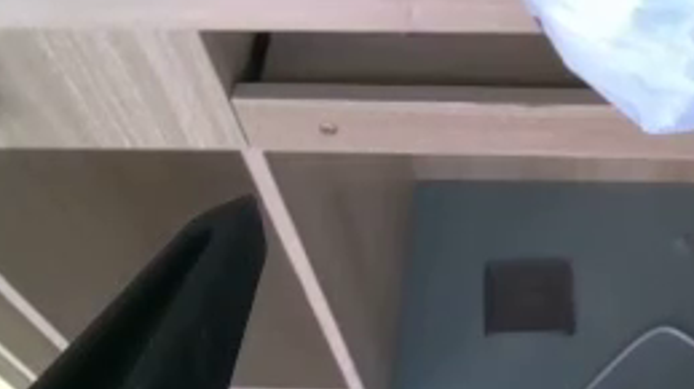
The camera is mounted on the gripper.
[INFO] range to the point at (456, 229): 118.0 cm
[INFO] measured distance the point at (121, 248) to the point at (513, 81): 59.4 cm
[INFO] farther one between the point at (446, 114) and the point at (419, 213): The point at (419, 213)
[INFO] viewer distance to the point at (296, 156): 69.0 cm
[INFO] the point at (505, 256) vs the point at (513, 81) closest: The point at (513, 81)
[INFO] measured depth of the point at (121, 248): 101.2 cm
